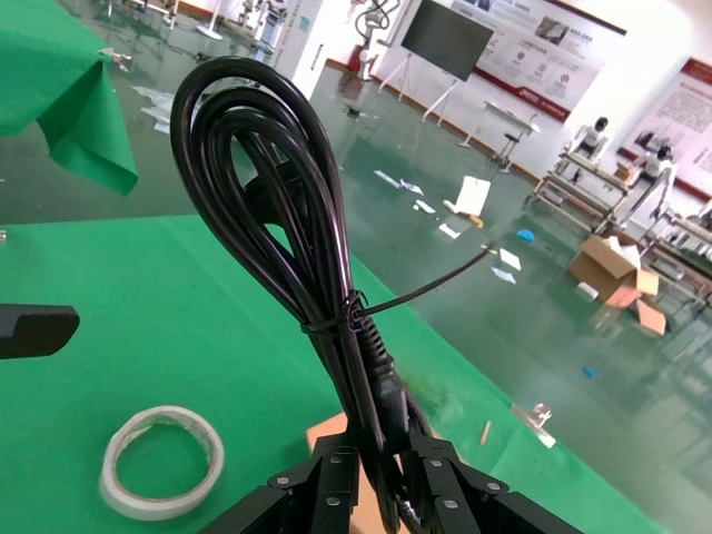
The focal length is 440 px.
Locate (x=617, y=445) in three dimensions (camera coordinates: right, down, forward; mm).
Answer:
(1401, 949, 2328)

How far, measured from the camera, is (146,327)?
463 millimetres

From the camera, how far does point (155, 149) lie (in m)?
2.502

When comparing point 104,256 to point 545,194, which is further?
point 545,194

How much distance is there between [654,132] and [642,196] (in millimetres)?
1099

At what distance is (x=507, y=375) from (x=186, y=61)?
3921 mm

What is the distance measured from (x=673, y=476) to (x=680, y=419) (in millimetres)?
734

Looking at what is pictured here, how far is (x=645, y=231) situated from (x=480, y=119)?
3.056 metres

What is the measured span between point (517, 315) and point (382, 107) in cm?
464.1

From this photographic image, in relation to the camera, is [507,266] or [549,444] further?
[507,266]

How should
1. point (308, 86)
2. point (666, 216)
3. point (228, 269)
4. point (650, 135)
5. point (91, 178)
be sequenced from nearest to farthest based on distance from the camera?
point (228, 269), point (91, 178), point (308, 86), point (666, 216), point (650, 135)

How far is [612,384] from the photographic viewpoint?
2.859m

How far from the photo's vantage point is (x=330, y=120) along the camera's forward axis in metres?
4.723

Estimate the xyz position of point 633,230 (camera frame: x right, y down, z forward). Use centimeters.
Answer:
(396.1, -56.1, 622.1)

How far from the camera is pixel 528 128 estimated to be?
6.941 m

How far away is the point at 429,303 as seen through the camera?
102.64 inches

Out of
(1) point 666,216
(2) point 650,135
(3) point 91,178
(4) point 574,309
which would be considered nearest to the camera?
(3) point 91,178

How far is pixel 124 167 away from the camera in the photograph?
118.3 cm

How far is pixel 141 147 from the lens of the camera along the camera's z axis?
96.54 inches

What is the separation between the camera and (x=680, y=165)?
6.247 meters

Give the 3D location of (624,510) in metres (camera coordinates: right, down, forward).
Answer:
(0.355, 0.321, 0.574)

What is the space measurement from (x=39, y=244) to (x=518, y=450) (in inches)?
25.23

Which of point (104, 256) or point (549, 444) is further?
point (549, 444)
